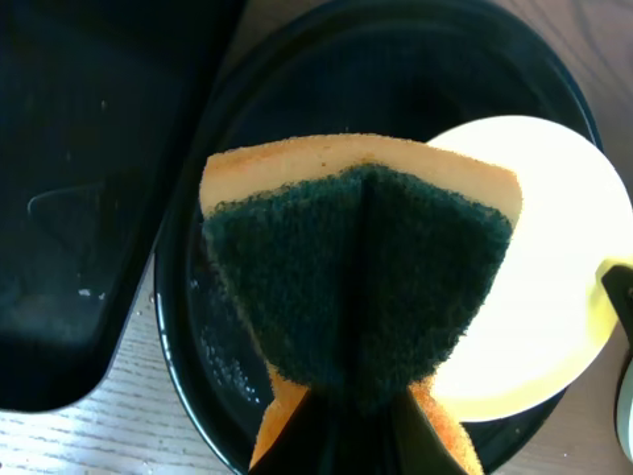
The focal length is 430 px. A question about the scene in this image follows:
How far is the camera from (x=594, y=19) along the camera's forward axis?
345mm

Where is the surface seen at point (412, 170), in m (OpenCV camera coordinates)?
(0.015, -0.010, 0.066)

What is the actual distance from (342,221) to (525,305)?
0.254 m

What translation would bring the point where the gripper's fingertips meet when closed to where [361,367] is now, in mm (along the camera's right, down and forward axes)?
(0, -12, -24)

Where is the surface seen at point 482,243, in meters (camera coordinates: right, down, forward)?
(0.025, 0.001, 0.062)

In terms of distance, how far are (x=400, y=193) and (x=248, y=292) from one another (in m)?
0.027

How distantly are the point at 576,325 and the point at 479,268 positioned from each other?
0.863 ft

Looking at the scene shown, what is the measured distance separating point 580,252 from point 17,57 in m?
0.325

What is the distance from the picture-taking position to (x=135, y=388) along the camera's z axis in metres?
0.249

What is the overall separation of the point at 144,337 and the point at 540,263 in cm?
24.4

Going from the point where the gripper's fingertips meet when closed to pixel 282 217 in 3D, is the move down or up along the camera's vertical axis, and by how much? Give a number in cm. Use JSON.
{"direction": "up", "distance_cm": 3.7}

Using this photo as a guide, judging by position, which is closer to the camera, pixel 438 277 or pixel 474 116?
pixel 438 277

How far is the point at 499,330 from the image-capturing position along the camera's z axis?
277 millimetres

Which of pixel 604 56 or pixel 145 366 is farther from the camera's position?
pixel 604 56

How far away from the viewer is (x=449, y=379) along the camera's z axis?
28.1cm

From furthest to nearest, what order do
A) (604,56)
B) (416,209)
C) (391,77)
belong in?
(604,56) > (391,77) > (416,209)

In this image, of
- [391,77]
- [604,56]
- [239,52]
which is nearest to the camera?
[239,52]

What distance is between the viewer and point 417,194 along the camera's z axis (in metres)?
0.061

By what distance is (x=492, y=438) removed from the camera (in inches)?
13.42

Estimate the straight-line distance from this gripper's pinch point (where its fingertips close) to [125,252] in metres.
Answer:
0.179

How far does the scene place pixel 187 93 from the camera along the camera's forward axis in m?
0.236

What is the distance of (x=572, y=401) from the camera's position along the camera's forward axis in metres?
0.392

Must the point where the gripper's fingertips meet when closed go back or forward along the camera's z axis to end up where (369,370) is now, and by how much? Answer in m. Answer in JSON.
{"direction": "back", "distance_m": 0.025}

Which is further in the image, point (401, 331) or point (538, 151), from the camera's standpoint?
point (538, 151)

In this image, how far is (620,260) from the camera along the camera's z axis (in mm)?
255

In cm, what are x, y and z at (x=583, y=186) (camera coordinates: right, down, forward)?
(16.1, -3.1, 24.3)

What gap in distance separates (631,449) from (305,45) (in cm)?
49.8
